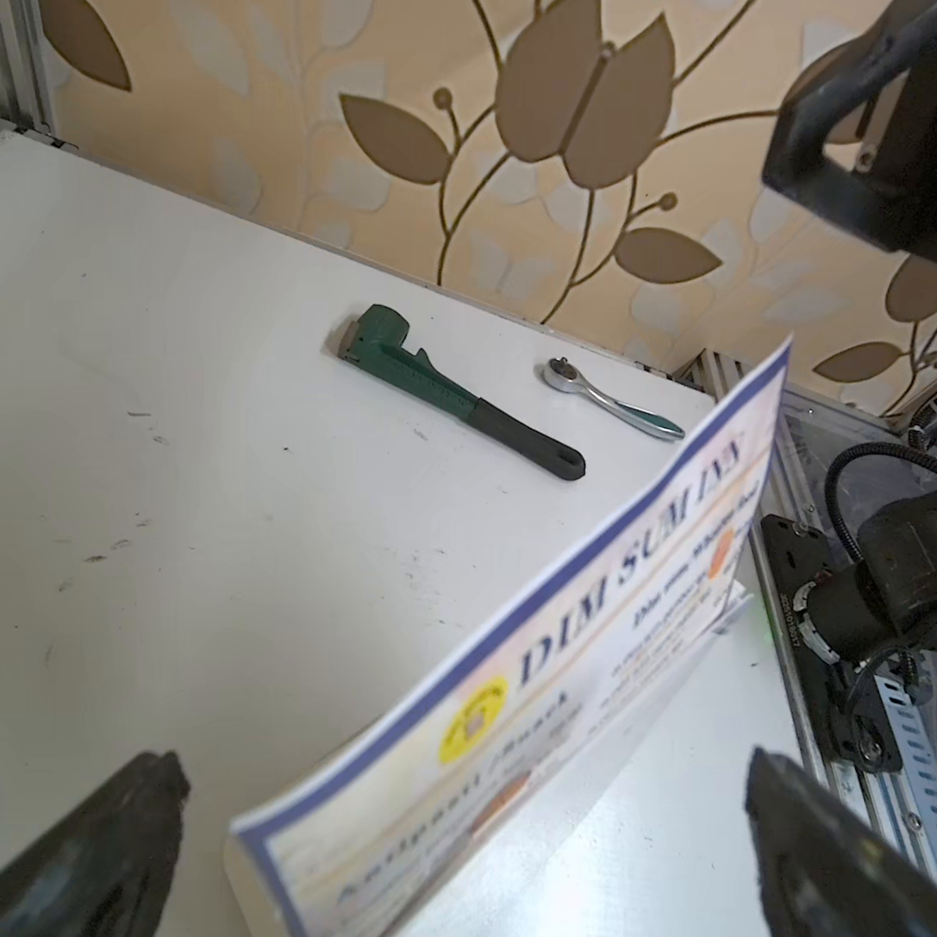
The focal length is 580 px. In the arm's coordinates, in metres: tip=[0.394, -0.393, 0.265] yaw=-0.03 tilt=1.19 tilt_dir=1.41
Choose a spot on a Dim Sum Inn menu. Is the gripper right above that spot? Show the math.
Dim Sum Inn menu: at (354, 844)
Where the gripper would land: (384, 845)
Offset right in the image ~ -0.008 m
Offset up in the image ~ -0.001 m
Image right, in the arm's axes = (cos(yaw), sin(yaw)) = (cos(-0.03), sin(-0.03)) = (1.000, -0.030)
Image up, in the arm's axes = (-sin(yaw), cos(yaw)) = (0.030, 1.000)
Move = offset right * image right + offset up * image up = -0.008 * (1.000, -0.030) + (-0.001) * (0.030, 1.000) = (-0.008, -0.001) m
New position = tip + move = (0.394, -0.393) + (-0.008, -0.001) = (0.386, -0.394) m
Length of the move = sqrt((-0.008)**2 + (-0.001)**2) = 0.008 m
Lined up (within 0.02 m)? 0.008 < 0.02, so yes
